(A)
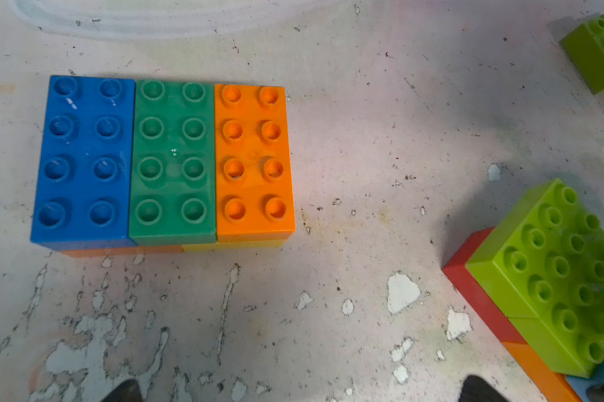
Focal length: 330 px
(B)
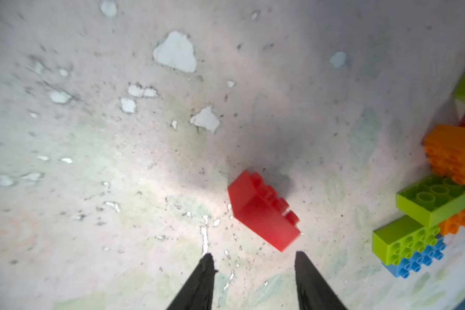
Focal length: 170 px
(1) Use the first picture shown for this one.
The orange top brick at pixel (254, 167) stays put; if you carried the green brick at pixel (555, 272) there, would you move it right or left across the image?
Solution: Left.
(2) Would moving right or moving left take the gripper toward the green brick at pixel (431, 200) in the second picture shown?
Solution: Right.
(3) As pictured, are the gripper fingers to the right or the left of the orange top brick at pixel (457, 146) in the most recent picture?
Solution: Left.
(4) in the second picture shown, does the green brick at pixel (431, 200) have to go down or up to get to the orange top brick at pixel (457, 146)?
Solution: Up.
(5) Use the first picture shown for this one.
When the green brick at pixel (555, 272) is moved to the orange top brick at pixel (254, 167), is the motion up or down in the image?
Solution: Up.
